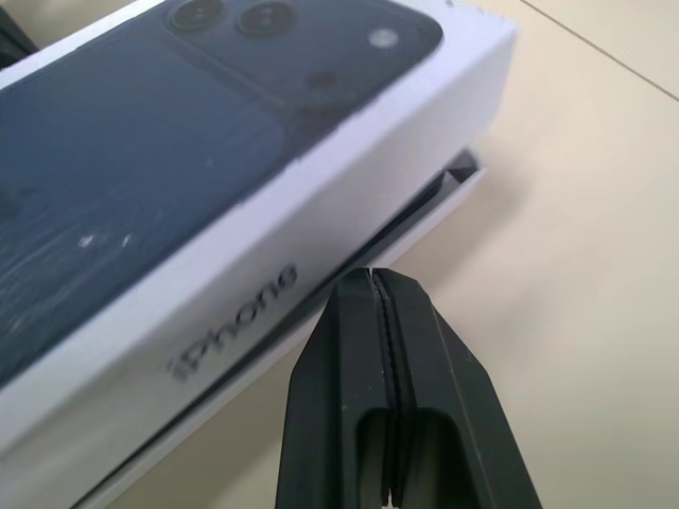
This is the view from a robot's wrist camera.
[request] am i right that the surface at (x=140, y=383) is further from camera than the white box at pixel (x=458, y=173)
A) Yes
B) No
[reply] B
